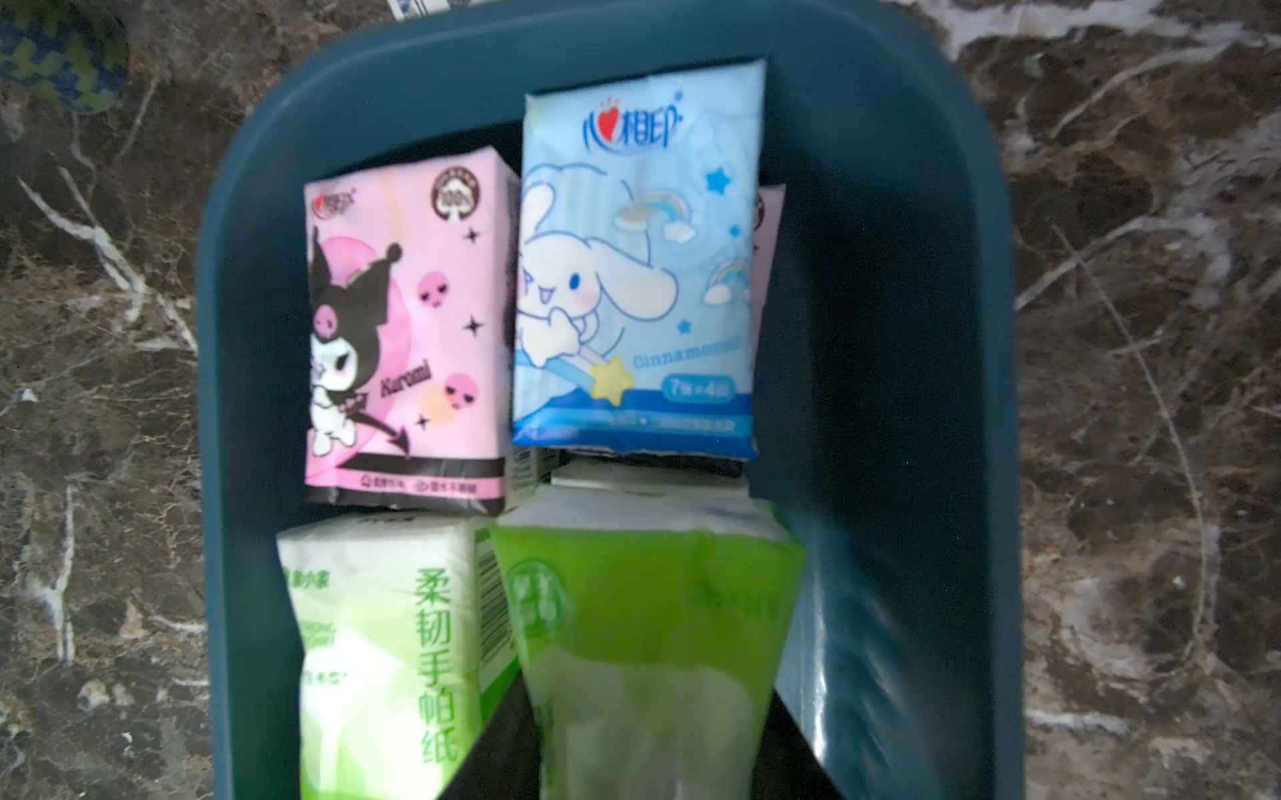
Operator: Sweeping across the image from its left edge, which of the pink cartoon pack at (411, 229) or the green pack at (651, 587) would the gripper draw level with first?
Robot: The pink cartoon pack.
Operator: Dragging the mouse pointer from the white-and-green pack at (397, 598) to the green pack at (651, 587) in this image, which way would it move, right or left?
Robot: Right.
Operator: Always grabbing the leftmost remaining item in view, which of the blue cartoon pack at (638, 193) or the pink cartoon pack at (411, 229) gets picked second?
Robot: The blue cartoon pack.
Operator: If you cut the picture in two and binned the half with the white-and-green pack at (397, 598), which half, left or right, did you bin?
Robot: Left.
